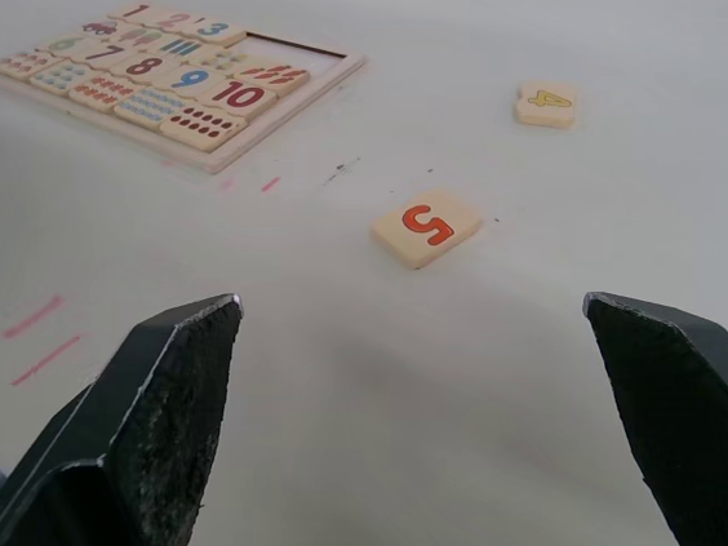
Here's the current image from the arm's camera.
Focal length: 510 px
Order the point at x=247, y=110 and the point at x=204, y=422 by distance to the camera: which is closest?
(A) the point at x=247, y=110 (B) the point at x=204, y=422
B

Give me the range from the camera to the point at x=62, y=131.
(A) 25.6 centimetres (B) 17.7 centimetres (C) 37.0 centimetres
A

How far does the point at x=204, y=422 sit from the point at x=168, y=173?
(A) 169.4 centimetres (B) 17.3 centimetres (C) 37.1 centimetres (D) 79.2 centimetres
B

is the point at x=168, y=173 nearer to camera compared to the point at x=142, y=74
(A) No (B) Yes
B

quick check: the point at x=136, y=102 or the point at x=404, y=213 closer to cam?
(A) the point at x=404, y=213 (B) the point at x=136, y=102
A

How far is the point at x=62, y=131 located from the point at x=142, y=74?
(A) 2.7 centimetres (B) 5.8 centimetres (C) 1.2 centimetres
B

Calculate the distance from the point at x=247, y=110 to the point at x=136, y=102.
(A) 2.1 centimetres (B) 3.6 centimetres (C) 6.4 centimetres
C

